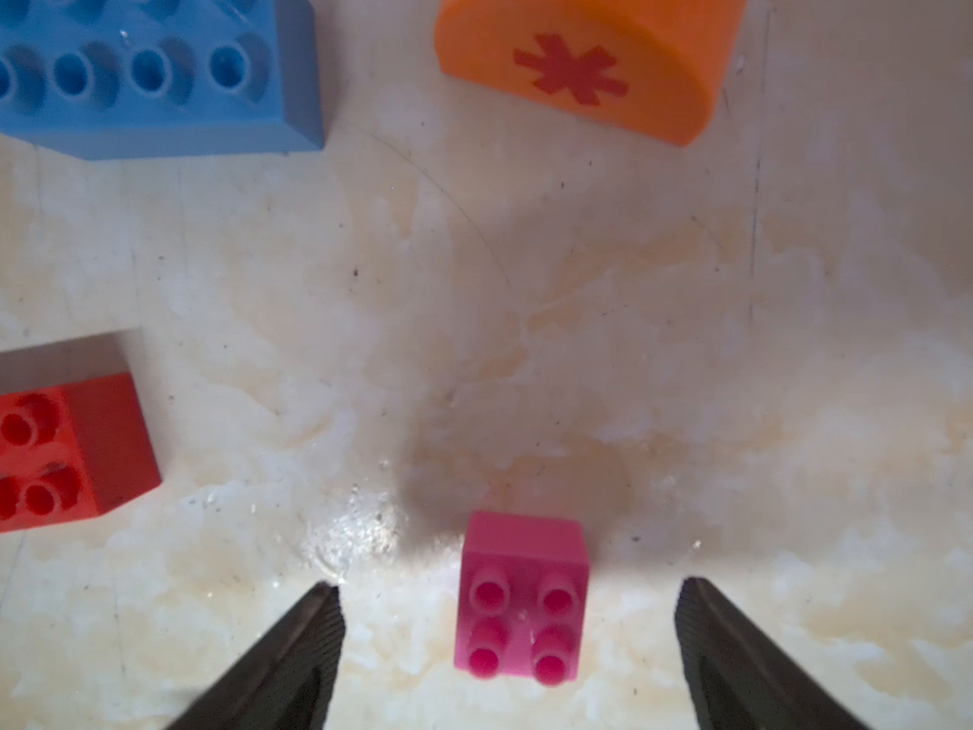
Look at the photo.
- L/R offset from the fingertips to the blue brick at [101, 77]: 9 cm to the left
- approach-axis distance from the jaw tips to the blue brick at [101, 77]: 5 cm
